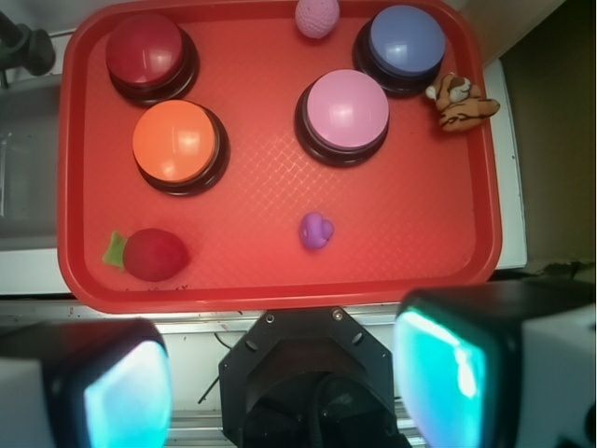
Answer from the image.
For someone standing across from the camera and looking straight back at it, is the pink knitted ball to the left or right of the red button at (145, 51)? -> left
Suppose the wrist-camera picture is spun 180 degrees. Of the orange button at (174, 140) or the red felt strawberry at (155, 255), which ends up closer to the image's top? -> the red felt strawberry
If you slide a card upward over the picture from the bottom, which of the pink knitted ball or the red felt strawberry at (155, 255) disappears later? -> the pink knitted ball
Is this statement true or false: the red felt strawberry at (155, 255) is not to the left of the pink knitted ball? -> false
